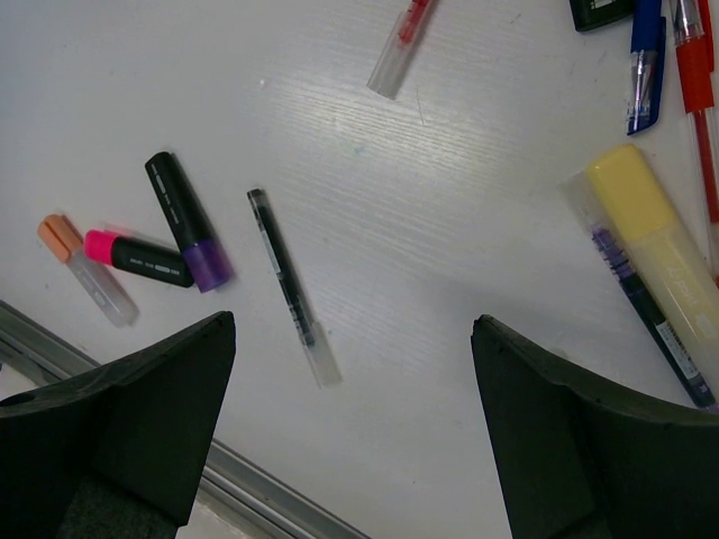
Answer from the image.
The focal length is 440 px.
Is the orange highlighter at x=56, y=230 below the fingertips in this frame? No.
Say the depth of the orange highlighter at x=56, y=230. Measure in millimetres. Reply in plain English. The camera is 374 mm from the orange highlighter at x=56, y=230.
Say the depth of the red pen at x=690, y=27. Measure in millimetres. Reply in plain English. The camera is 187 mm from the red pen at x=690, y=27.
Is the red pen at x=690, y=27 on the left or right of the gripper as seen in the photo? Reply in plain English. Should be right.
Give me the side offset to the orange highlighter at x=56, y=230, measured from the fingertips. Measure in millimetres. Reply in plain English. Should be 264 mm left.
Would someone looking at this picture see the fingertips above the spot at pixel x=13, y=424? Yes.
